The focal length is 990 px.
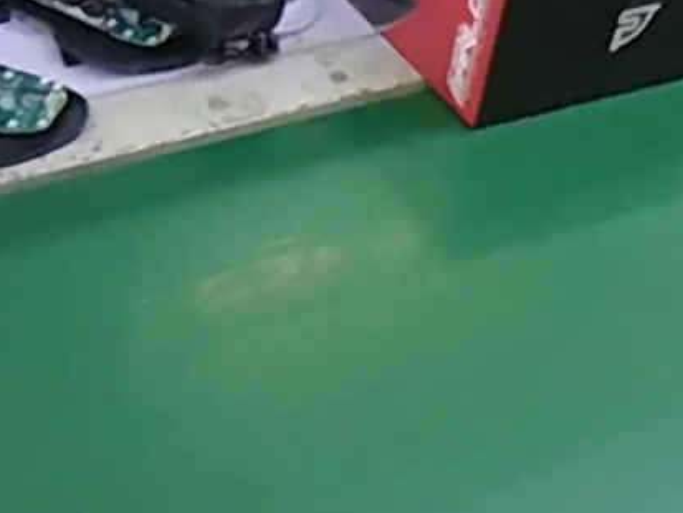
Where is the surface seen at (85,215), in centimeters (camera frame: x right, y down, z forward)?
(-12.3, -1.9, 46.7)

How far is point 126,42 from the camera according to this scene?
1.690 ft

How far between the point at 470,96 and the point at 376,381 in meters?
0.154

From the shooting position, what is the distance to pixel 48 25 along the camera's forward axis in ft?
1.733

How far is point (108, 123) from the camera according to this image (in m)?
0.481

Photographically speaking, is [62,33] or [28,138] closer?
[28,138]

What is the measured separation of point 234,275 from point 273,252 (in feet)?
0.078

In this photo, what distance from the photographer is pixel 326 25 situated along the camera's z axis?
57.0cm

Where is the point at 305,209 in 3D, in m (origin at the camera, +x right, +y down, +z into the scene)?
(-0.019, -0.024, 0.502)

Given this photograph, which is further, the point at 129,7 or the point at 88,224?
the point at 129,7

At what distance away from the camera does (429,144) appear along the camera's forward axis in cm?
51.3

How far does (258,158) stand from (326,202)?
42 millimetres

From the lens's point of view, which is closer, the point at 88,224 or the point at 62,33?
the point at 88,224

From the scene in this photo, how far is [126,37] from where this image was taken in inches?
20.32

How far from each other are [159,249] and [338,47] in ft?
0.532

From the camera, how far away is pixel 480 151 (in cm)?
51.6

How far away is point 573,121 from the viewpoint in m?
0.523

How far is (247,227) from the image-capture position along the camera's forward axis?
0.495 metres

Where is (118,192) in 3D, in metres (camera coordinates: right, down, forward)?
(-0.109, -0.031, 0.475)

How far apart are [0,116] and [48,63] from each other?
0.059m

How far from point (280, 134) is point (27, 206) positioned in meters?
0.130
